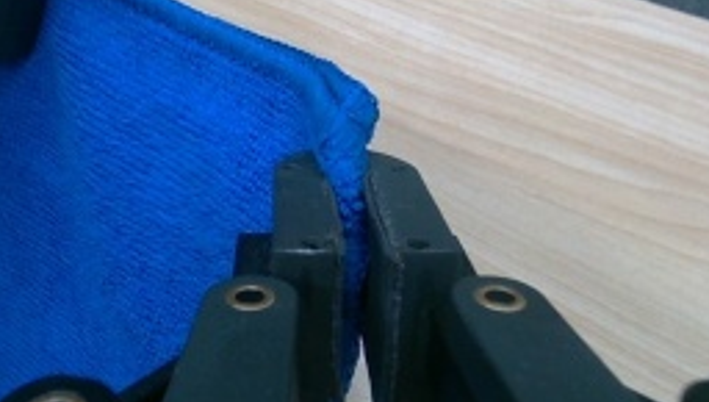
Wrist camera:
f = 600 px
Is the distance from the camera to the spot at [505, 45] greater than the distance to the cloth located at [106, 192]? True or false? true
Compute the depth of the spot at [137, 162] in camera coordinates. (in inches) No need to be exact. around 5 inches
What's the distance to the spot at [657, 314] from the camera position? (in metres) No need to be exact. around 0.21 metres
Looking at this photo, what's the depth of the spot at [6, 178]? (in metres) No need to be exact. around 0.14 metres
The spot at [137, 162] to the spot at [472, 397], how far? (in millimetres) around 87 millimetres
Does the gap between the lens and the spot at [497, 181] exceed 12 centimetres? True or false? true
